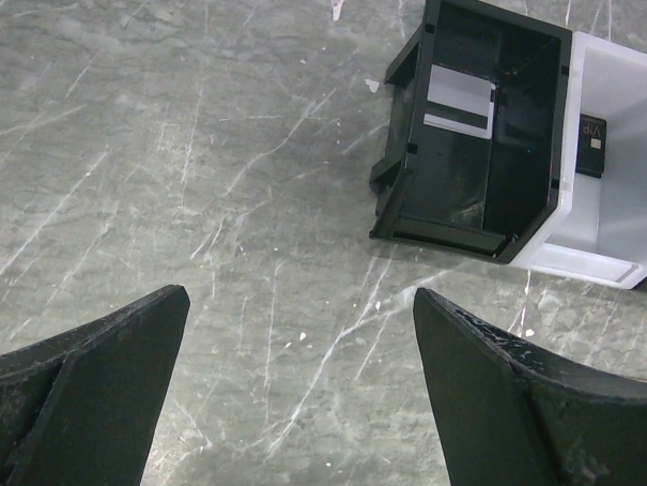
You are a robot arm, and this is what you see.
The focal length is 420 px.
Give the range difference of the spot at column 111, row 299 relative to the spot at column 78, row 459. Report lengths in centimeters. 21.8cm.
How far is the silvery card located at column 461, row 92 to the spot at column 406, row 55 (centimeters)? 8.5cm.
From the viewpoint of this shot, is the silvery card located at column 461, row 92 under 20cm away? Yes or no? No.
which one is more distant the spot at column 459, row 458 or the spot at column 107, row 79 The spot at column 107, row 79.
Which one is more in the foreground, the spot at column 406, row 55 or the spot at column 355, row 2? The spot at column 406, row 55.
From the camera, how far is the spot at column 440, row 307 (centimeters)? 13.0cm.
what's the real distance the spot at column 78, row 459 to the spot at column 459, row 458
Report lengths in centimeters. 9.2cm.
